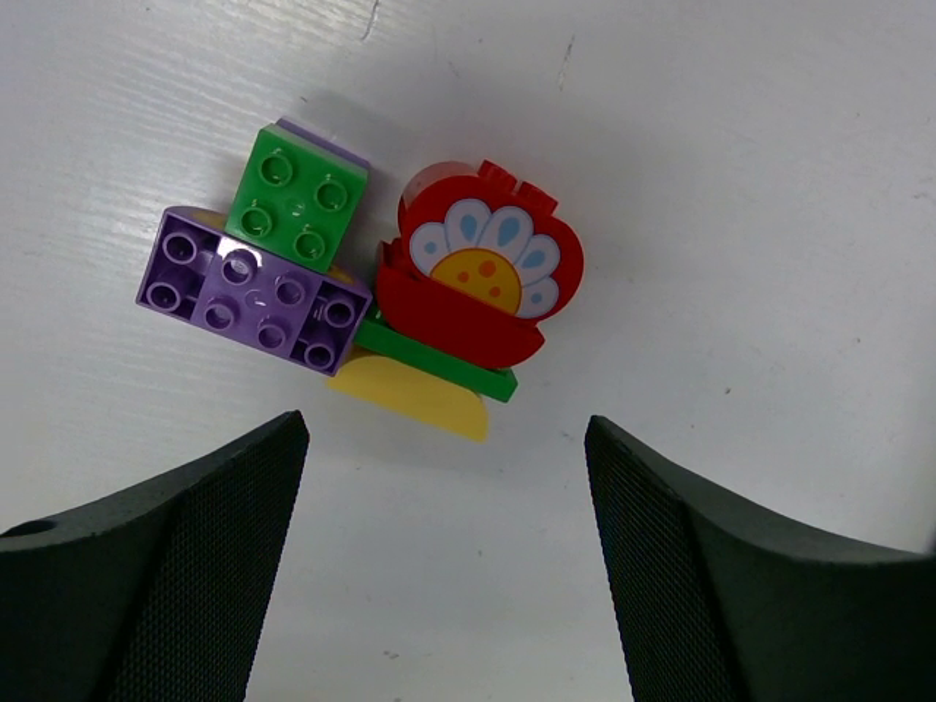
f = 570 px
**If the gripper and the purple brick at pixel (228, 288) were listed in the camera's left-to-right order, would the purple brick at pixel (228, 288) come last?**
No

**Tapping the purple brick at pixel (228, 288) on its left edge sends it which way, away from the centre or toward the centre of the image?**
Toward the centre

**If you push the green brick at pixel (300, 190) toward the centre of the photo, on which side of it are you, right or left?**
Left

